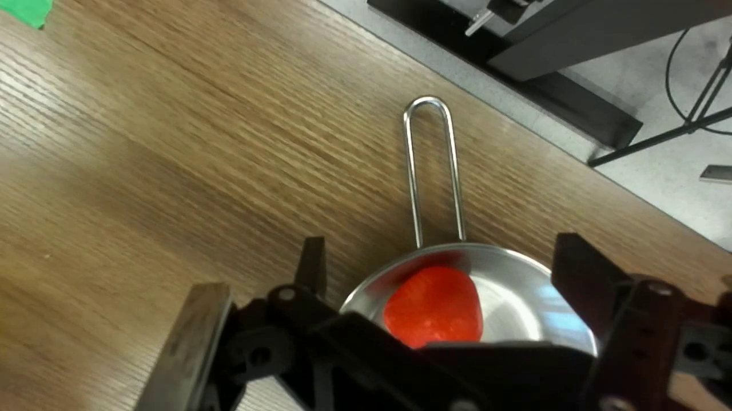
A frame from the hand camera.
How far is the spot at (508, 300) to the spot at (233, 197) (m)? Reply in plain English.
In the real scene, the spot at (508, 300) and the spot at (233, 197) are separated by 0.153 m, point to point.
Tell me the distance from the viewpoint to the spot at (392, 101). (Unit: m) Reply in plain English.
The camera's distance to the spot at (392, 101) comes out to 0.209 m.
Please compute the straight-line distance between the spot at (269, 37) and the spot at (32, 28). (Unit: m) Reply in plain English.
distance from the spot at (269, 37) to the spot at (32, 28) is roughly 0.114 m
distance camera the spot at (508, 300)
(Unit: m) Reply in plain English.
The picture puts the spot at (508, 300) at a depth of 0.221 m.
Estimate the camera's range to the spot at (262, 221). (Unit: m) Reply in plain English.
Measured from the camera, the spot at (262, 221) is 0.220 m away.
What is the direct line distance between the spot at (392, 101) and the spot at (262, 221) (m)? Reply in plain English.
Between the spot at (392, 101) and the spot at (262, 221), the distance is 0.091 m.
